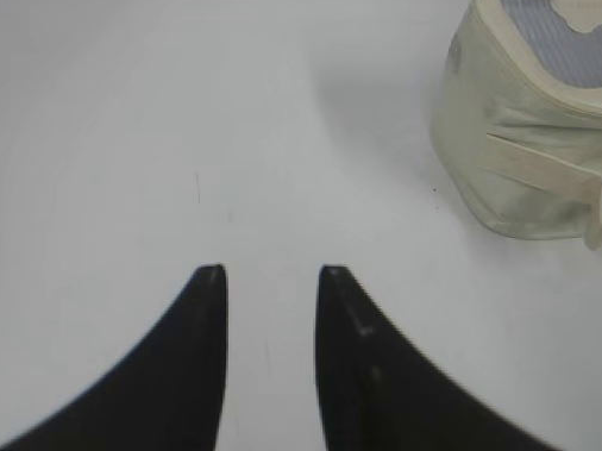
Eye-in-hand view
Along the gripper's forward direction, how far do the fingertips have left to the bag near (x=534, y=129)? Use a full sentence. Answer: Ignoring sideways offset, the bag near (x=534, y=129) is ahead of the fingertips along the gripper's pointing direction by 25.0 cm.
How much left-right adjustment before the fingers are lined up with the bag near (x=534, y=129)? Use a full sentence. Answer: In the left-right direction, the bag near (x=534, y=129) is displaced from the claw by 16.9 cm to the right.
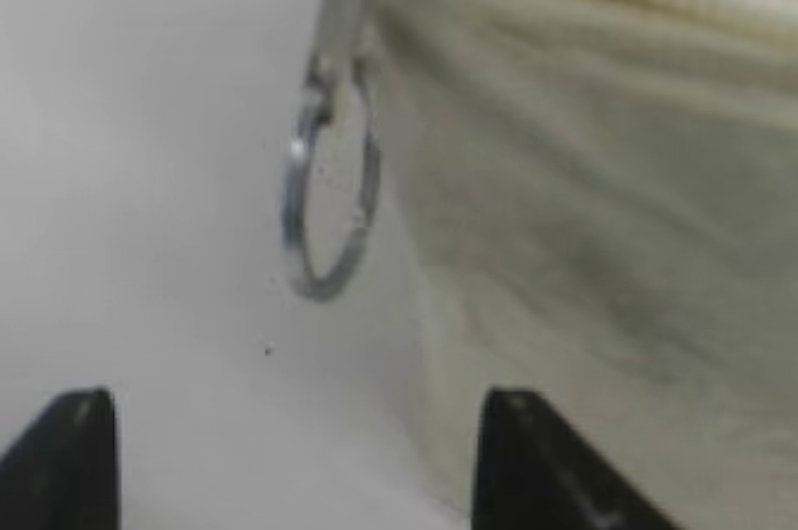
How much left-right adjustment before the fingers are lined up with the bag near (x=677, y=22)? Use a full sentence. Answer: In the left-right direction, the bag near (x=677, y=22) is displaced from the claw by 3.3 cm to the right.
